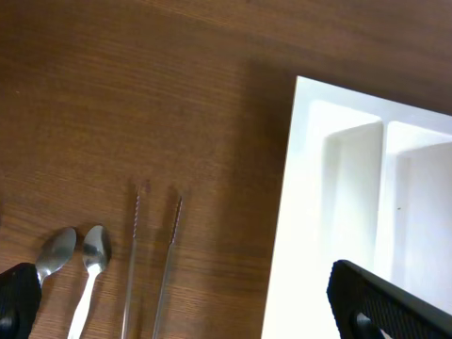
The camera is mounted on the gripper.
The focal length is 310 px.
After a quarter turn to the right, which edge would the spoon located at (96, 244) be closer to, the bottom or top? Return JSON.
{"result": "top"}
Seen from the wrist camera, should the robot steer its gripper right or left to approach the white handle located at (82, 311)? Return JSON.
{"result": "left"}
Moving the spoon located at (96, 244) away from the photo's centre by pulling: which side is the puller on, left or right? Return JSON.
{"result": "left"}
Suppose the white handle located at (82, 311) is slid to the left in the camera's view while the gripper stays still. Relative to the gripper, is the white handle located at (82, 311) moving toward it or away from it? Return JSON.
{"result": "away from it"}
